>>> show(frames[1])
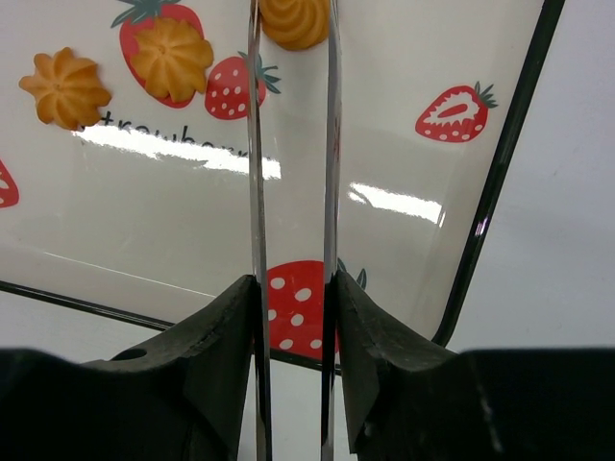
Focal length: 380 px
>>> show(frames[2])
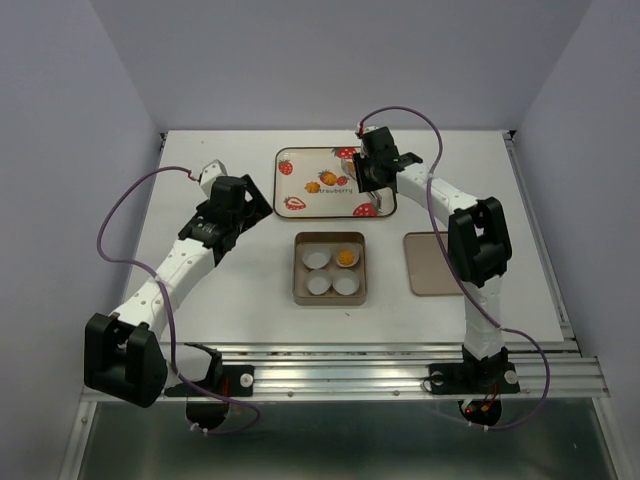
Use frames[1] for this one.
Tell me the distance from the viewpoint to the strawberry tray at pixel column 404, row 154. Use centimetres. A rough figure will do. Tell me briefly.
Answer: Close to 21 centimetres.
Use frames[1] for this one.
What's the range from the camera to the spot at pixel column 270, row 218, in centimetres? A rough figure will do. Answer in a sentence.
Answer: That's 22 centimetres.
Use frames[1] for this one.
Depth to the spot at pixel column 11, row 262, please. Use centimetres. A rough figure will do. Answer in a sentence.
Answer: The spot at pixel column 11, row 262 sits about 22 centimetres away.
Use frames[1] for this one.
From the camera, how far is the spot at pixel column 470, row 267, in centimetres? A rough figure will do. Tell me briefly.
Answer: 21 centimetres from the camera.
